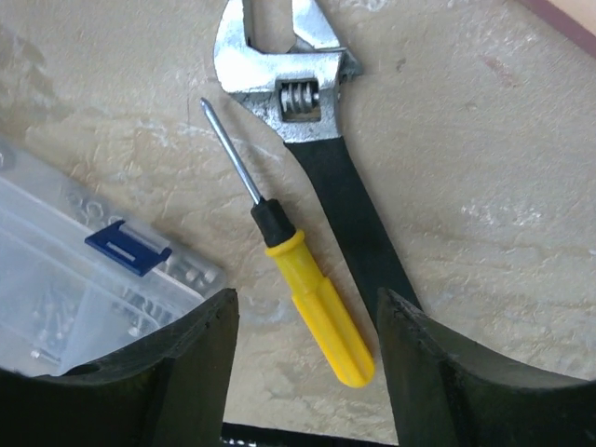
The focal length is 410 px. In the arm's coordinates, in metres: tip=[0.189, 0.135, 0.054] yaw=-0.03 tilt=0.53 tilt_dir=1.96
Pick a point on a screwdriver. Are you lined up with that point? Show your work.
Screwdriver: pixel (314, 293)
Where the gripper would land: (324, 264)
Gap right in the image ≈ -0.004 m
Gap up in the image ≈ -0.011 m
Image right, in the arm's axes = (cos(yaw), sin(yaw)) = (cos(-0.03), sin(-0.03)) = (1.000, -0.030)
Image up, in the arm's axes = (-sin(yaw), cos(yaw)) = (0.030, 1.000)
Move = gap right * image right + gap up * image up = -0.004 * (1.000, -0.030) + (-0.011) * (0.030, 1.000) = (-0.004, -0.011) m
Target = tip + move = (0.189, 0.135) + (-0.004, -0.011) = (0.185, 0.124) m
Length of the move = sqrt((-0.004)^2 + (-0.011)^2) = 0.012 m
Lined up (within 0.02 m)? 0.012 < 0.02, so yes
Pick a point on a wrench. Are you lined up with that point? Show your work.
Wrench: pixel (283, 86)
Where the gripper would land: (324, 264)
Gap right in the image ≈ -0.016 m
Gap up in the image ≈ 0.075 m
Image right, in the arm's axes = (cos(yaw), sin(yaw)) = (cos(-0.03), sin(-0.03)) = (1.000, -0.030)
Image up, in the arm's axes = (-sin(yaw), cos(yaw)) = (0.030, 1.000)
Move = gap right * image right + gap up * image up = -0.016 * (1.000, -0.030) + 0.075 * (0.030, 1.000) = (-0.014, 0.075) m
Target = tip + move = (0.189, 0.135) + (-0.014, 0.075) = (0.175, 0.210) m
Length of the move = sqrt((-0.014)^2 + 0.075^2) = 0.076 m
Lined up (within 0.02 m)? 0.076 >= 0.02, so no
